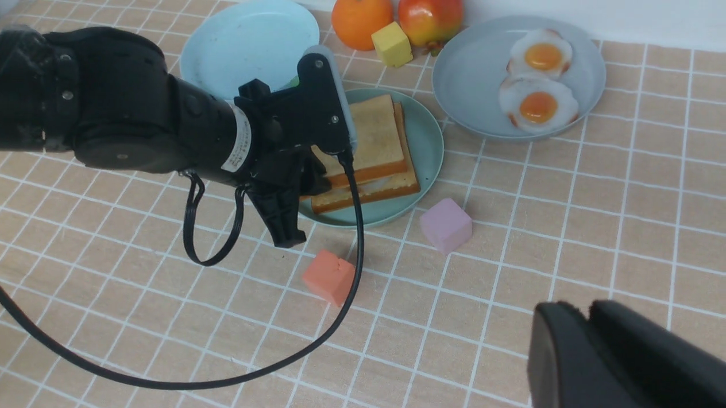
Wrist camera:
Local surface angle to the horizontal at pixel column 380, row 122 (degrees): 4 deg
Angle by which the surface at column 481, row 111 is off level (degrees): 1 deg
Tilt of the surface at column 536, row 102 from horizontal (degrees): 5 deg
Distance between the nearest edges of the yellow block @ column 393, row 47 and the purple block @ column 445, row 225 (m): 0.22 m
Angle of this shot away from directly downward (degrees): 34 deg
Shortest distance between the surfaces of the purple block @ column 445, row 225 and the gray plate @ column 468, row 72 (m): 0.10 m
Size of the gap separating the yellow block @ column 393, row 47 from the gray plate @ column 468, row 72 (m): 0.04 m
